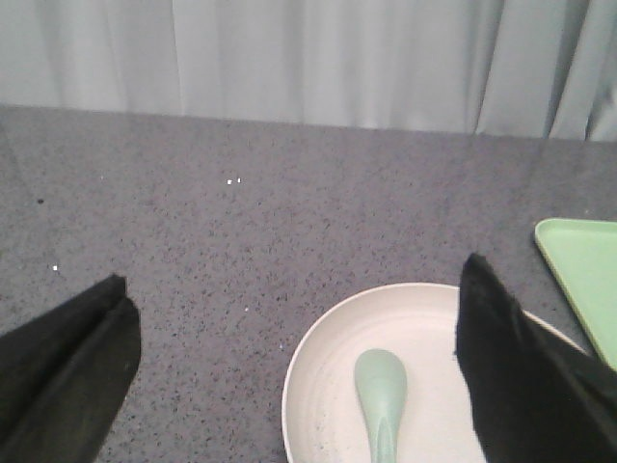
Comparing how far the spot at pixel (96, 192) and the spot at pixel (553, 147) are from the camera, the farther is the spot at pixel (553, 147).
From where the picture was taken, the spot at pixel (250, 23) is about 65 cm away.
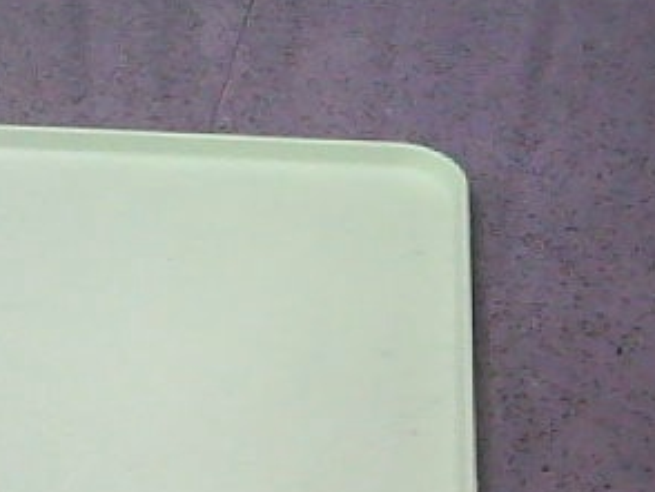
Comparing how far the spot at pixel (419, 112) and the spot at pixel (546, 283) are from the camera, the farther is the spot at pixel (419, 112).
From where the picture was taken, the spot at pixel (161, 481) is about 37 cm away.
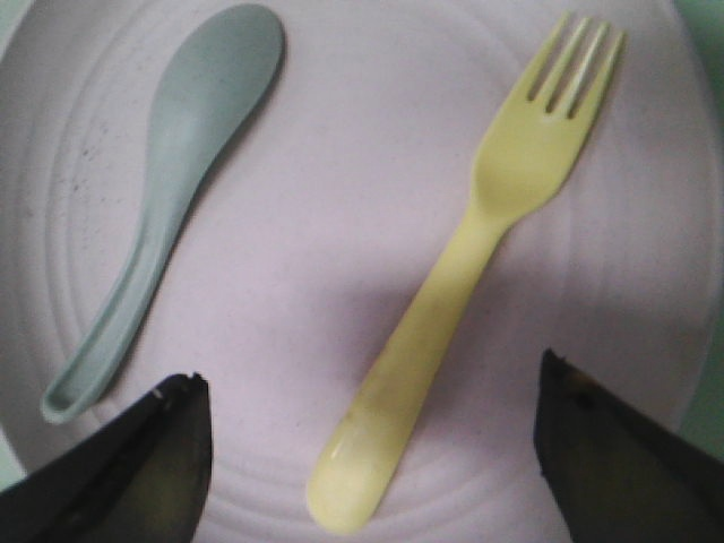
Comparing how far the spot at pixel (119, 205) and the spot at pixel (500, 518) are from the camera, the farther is the spot at pixel (119, 205).
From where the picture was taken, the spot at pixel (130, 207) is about 19 cm away.
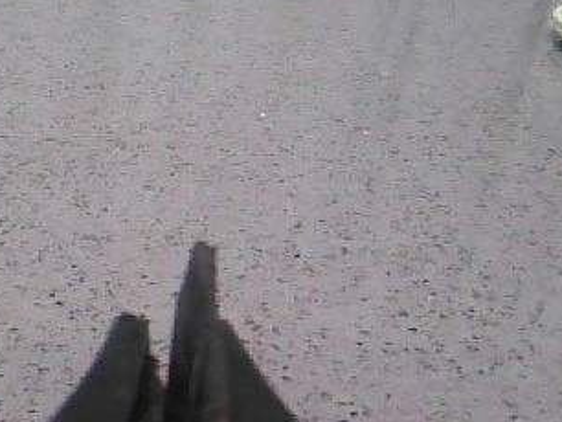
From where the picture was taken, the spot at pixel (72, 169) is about 33 cm away.
